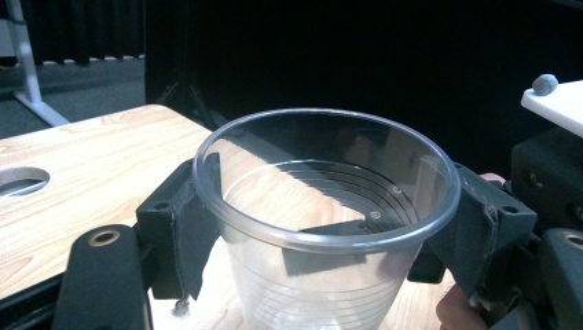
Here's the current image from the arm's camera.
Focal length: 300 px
**Question:** Find the depth of the spot at (549, 162).
**Answer:** 0.102 metres

**Question:** Is the spot at (318, 72) more distant from the camera than 0.63 metres? True or false?
**Answer:** true

**Question:** what is distance of the spot at (153, 307) to the camera
**Answer:** 0.241 metres

**Question:** Please tell me the depth of the spot at (48, 233) as seen from the camera.
**Answer:** 0.271 metres

**Question:** How far away from the viewer does the spot at (113, 90) sit?
**Answer:** 1.807 metres

**Question:** Roughly how much farther back than the spot at (316, 68) is the spot at (212, 92)?
**Answer:** 0.358 metres

**Question:** The spot at (212, 92) from the spot at (318, 72), distance?
**Answer:** 0.588 metres

